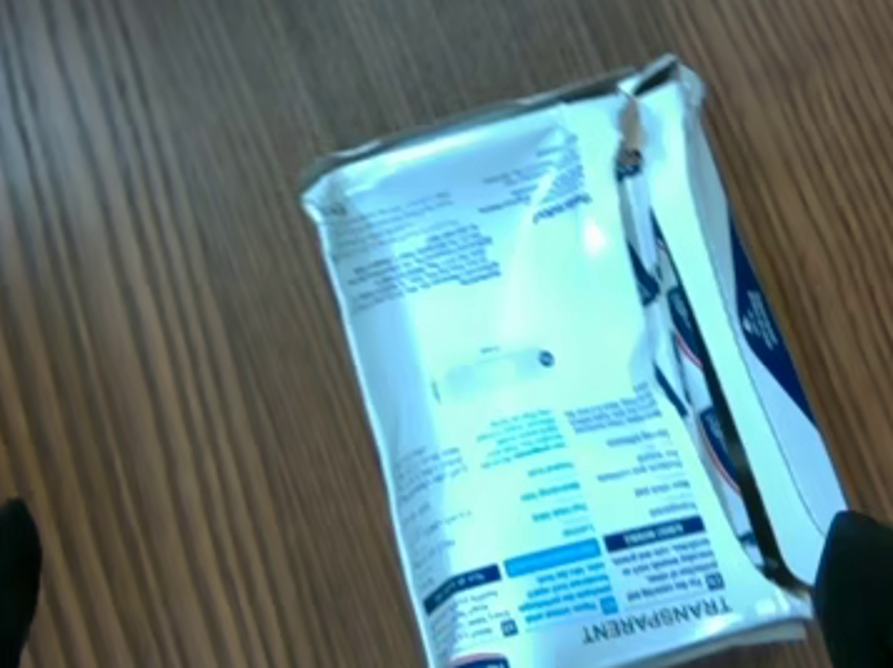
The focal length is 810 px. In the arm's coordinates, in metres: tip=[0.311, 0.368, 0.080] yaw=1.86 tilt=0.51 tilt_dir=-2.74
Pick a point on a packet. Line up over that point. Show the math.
Packet: at (561, 406)
Spot straight below the gripper: (451, 452)
Offset right in the picture ≈ 0.022 m
Offset up in the picture ≈ 0.009 m
Picture right, in the arm's axes = (cos(yaw), sin(yaw)) = (cos(1.86), sin(1.86)) = (-0.285, 0.958)
Picture up, in the arm's axes = (-sin(yaw), cos(yaw)) = (-0.958, -0.285)
Move = offset right * picture right + offset up * picture up = 0.022 * (-0.285, 0.958) + 0.009 * (-0.958, -0.285) = (-0.015, 0.019) m
Target = tip + move = (0.311, 0.368) + (-0.015, 0.019) = (0.296, 0.387) m
Distance to move = sqrt((-0.015)^2 + 0.019^2) = 0.024 m
Lined up already (within 0.02 m)? 0.024 >= 0.02, so no
